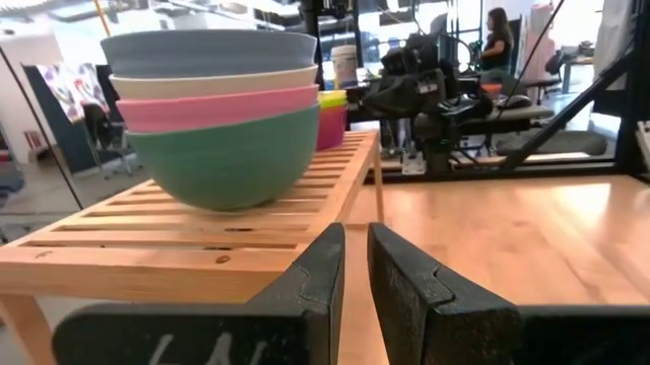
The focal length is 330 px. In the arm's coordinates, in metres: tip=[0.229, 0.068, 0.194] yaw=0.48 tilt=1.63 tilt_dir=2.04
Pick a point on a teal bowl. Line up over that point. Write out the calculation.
Teal bowl: pixel (229, 166)
Spot straight below the gripper: below the image
Offset right in the image ≈ -0.071 m
Offset up in the image ≈ 0.098 m
Image right, in the arm's axes = (cos(yaw), sin(yaw)) = (cos(0.48), sin(0.48)) = (0.887, 0.462)
Image up, in the arm's axes = (-sin(yaw), cos(yaw)) = (-0.462, 0.887)
Move = offset right × image right + offset up × image up = -0.071 × (0.887, 0.462) + 0.098 × (-0.462, 0.887) = (-0.108, 0.054) m
New position = tip + move = (0.229, 0.068) + (-0.108, 0.054) = (0.121, 0.122) m
Length of the move = √((-0.108)² + 0.054²) = 0.121 m
Lined up before the move (within 0.02 m)? 0.121 ≥ 0.02, so no
